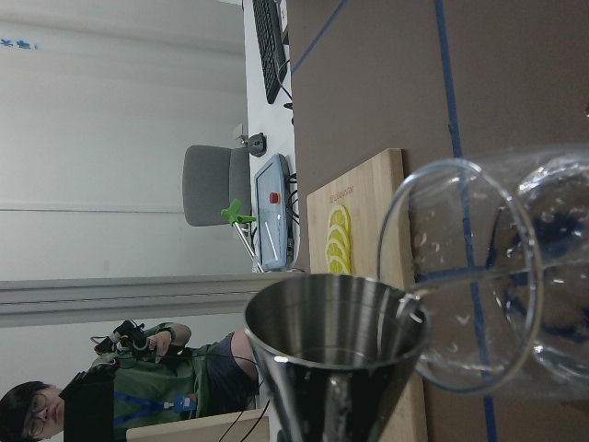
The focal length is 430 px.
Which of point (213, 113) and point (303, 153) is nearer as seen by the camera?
point (303, 153)

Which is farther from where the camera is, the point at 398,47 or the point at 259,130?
the point at 259,130

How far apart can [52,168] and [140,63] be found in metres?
0.783

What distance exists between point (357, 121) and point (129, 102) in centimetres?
242.2

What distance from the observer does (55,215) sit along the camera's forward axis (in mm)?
2388

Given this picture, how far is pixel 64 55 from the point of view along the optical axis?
2368mm

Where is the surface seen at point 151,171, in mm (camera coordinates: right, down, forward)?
(-874, -315, 2608)

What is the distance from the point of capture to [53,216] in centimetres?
238.3

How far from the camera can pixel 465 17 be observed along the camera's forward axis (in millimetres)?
382

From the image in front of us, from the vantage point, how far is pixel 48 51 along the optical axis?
230.8 cm

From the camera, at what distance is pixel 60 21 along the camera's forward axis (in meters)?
2.234

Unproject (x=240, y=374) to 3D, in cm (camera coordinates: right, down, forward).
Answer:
(-19.0, 52.7, 149.5)

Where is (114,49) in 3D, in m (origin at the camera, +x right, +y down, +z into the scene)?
(-1.017, -0.983, 2.410)

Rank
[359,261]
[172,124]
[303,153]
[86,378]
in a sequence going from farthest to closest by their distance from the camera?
1. [172,124]
2. [86,378]
3. [303,153]
4. [359,261]

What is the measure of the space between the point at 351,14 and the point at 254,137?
0.781 metres

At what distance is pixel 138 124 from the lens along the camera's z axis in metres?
2.630

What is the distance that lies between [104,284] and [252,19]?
1194mm

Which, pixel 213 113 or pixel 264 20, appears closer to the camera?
pixel 264 20

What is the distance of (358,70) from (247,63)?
1.092 metres

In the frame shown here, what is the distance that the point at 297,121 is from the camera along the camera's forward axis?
77.3 cm

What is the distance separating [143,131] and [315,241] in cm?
228.6

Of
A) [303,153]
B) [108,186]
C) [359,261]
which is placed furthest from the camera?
[108,186]

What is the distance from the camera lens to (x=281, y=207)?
1.081 metres
